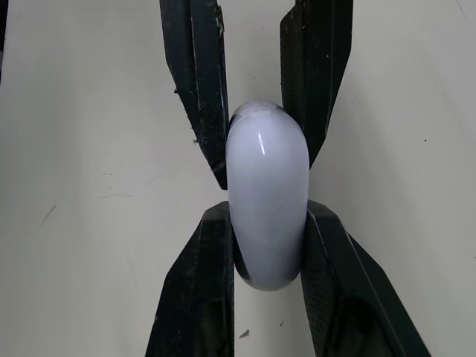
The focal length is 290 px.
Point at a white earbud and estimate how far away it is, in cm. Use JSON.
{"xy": [266, 146], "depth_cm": 6.7}
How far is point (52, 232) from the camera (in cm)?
18.9
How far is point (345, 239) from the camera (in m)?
0.068
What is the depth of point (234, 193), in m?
0.072
